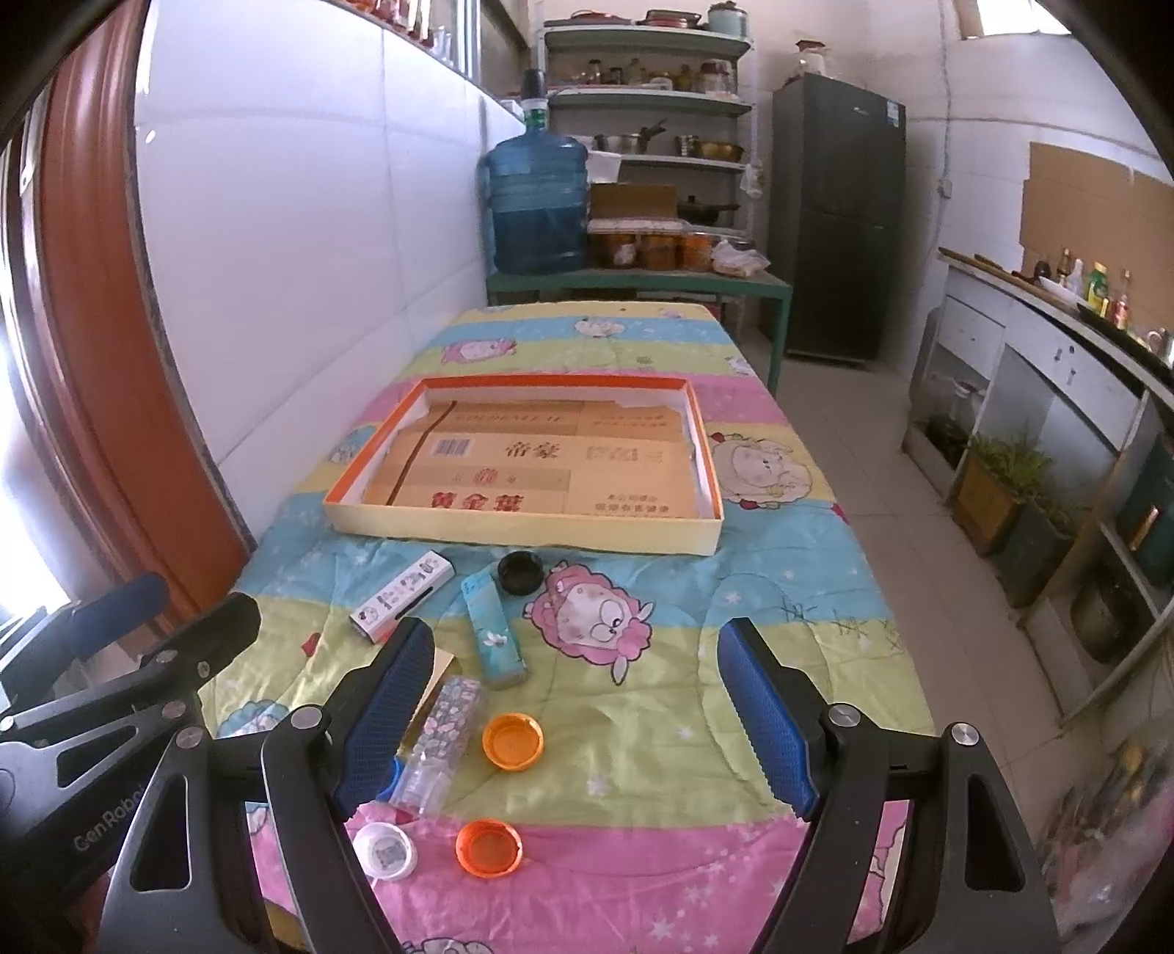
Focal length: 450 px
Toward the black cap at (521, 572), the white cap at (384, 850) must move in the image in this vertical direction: up.
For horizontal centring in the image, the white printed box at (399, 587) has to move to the right.
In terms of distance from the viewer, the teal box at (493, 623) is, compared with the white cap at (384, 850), farther.
